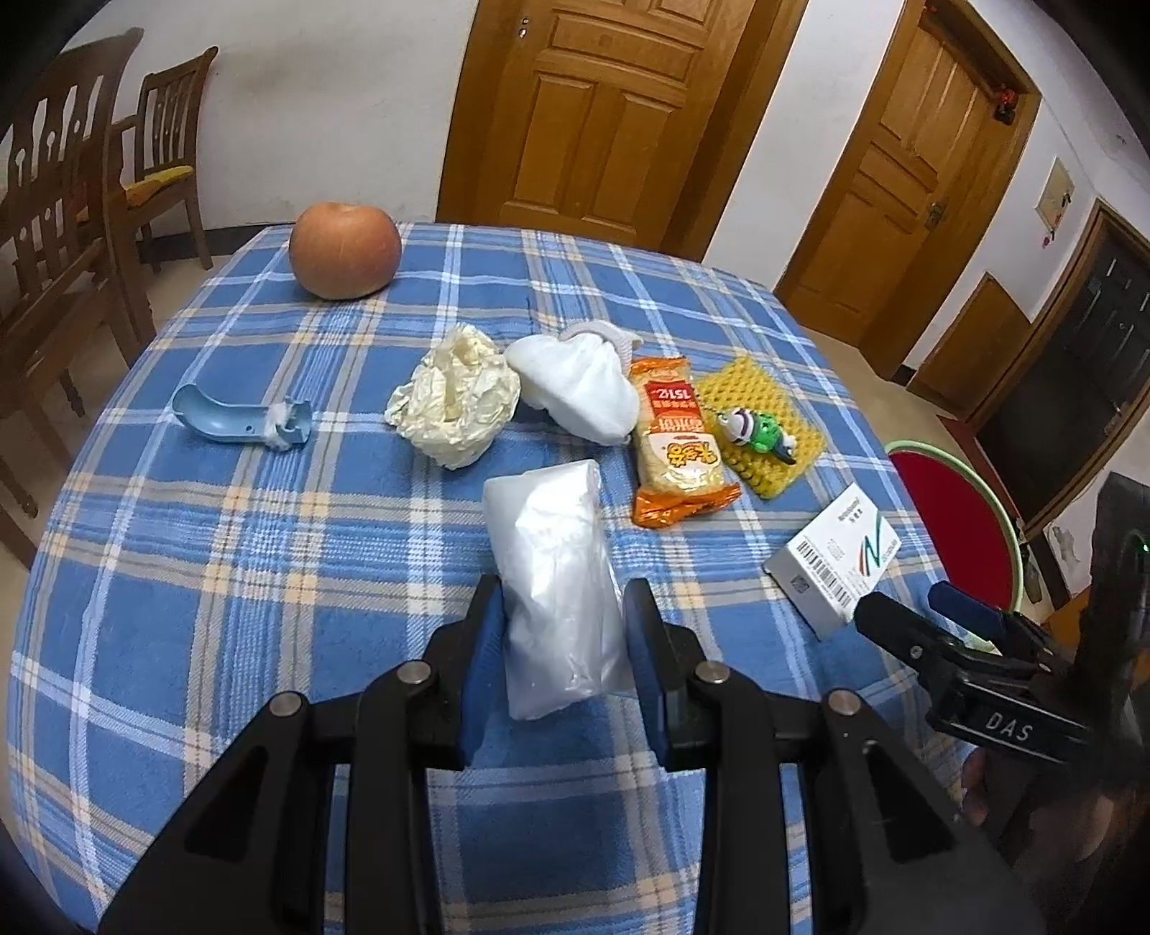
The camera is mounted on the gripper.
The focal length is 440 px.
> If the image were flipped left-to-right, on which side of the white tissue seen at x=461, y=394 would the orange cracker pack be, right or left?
Left.
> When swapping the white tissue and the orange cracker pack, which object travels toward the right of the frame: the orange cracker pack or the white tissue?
The white tissue.
